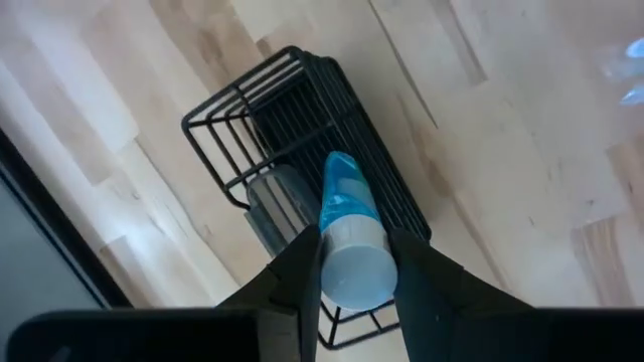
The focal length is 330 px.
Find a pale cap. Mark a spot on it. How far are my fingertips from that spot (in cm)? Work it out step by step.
Where the fingertips would meet: pixel (355, 240), depth ≈ 11.0 cm
Pale cap: pixel (347, 226), depth ≈ 9.6 cm
Ahead = object depth - fingertip depth = 9.6 - 11.0 = -1.4 cm
Right of the fingertips ≈ -0.3 cm
Down from the fingertips ≈ -0.6 cm
Straight-line distance = √(ahead² + right² + down²) = √((-1.4)² + (-0.3)² + (-0.6)²) = 1.6 cm
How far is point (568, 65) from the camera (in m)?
0.209
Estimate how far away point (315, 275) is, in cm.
8.1
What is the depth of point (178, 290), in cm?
33.3
